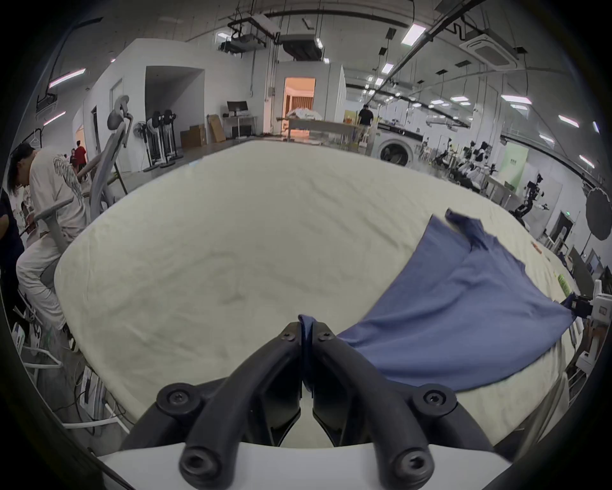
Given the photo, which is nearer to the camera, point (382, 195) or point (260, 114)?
point (382, 195)

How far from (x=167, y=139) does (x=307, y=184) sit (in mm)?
5487

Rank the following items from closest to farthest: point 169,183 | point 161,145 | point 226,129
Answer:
point 169,183, point 161,145, point 226,129

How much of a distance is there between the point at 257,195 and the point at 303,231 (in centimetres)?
15.2

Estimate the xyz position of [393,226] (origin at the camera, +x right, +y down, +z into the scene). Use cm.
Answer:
(16.8, -3.6, 32.4)

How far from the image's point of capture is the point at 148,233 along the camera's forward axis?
0.230 m

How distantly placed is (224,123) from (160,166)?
3041 mm

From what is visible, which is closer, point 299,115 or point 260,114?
point 299,115

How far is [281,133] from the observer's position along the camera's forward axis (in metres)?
5.893

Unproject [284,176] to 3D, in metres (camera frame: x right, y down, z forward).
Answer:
(-0.060, -0.185, 0.461)

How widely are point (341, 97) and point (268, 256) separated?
7.774 meters

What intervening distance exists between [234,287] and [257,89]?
7.144 meters

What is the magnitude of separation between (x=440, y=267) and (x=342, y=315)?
0.478 feet

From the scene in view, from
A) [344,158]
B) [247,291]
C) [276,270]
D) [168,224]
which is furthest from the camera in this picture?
[344,158]

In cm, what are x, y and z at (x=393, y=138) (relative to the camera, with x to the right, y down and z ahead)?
(100.3, -122.9, 168.3)

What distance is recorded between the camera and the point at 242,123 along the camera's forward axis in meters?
4.808

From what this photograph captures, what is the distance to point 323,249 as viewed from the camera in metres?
0.251

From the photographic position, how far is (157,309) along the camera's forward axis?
14.4 cm

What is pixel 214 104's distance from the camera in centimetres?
375.1

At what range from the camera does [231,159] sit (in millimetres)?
575

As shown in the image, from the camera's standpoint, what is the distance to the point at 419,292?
0.530 ft

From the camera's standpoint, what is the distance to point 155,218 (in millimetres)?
263

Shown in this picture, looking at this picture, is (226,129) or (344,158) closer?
(344,158)
